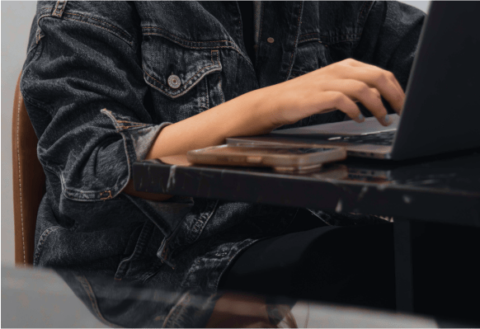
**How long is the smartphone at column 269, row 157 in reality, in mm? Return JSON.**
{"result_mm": 138}

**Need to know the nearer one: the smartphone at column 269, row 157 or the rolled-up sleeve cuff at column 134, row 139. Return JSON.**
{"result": "smartphone"}

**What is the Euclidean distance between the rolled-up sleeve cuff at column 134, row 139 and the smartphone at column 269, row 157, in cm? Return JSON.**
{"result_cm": 23}

